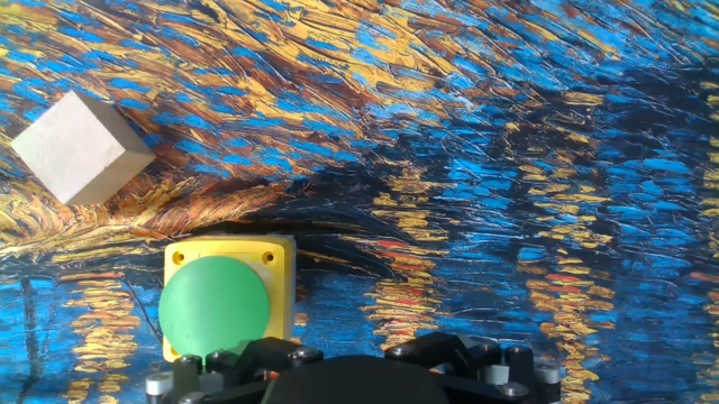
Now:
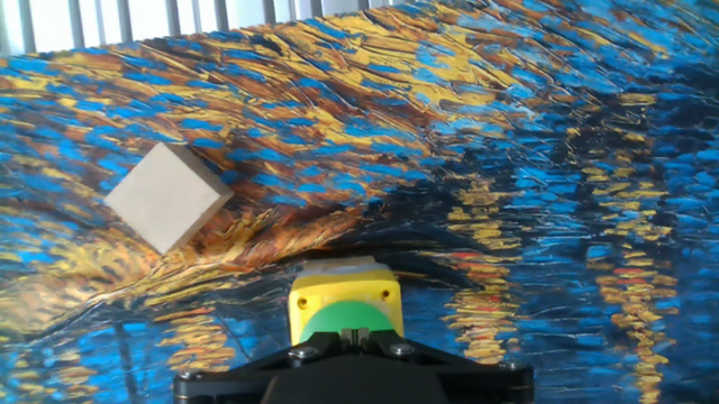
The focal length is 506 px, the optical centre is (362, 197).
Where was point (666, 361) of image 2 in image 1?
[596, 378]
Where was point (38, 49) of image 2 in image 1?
out of view
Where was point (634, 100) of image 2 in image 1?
[579, 99]
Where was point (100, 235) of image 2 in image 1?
[17, 187]
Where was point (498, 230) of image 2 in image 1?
[424, 220]
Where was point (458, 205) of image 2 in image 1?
[386, 191]
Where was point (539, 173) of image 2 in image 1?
[474, 166]
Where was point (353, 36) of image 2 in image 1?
[292, 9]
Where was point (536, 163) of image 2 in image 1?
[471, 155]
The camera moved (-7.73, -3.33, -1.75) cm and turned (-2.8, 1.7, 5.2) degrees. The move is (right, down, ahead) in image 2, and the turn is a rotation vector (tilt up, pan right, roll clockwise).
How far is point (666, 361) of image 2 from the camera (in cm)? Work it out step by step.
Same point in image 1: (596, 378)
Lens distortion: small
Without the rotation = (596, 378) rotated by (2.8, -1.7, -5.2) degrees = (589, 328)
Disparity in x = 589 - 666 = -77 px
Pixels from centre = 589 - 362 = 227 px
Depth = (focal length * move right - pixels from centre * move ahead) / disparity = (506 * (-7.73) - 227 * (-1.75)) / (-77) = (-3911.38 - (-397.25)) / (-77) = -3514.13 / (-77) = 45.6 cm
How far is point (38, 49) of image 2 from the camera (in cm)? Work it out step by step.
Same point in image 1: out of view, so can't triangulate
Depth by eye ≈ 41.9 cm
